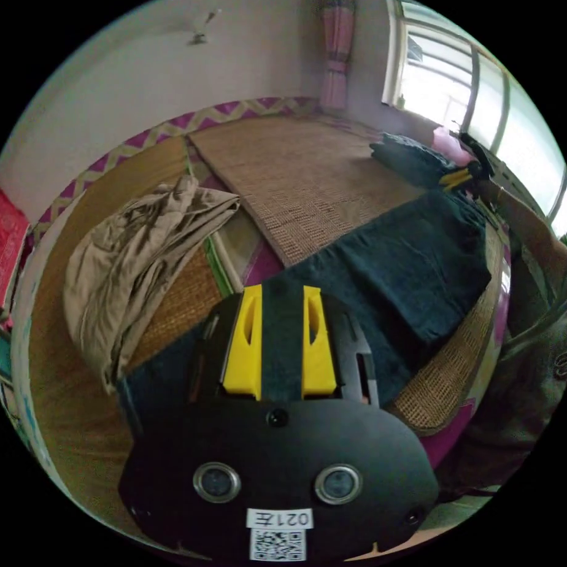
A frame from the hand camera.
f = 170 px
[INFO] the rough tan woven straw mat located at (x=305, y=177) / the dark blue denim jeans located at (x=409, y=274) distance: 0.394 metres.
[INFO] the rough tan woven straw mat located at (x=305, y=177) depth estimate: 0.460 metres.
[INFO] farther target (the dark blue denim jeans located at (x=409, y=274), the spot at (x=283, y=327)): The dark blue denim jeans located at (x=409, y=274).
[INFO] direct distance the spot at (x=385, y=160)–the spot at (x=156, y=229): 0.816 metres.
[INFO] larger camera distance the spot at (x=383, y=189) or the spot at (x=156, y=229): The spot at (x=383, y=189).
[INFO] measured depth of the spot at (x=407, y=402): 0.179 metres.
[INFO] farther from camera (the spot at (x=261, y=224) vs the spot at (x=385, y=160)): The spot at (x=385, y=160).
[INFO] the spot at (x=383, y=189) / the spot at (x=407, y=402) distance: 0.558 metres.
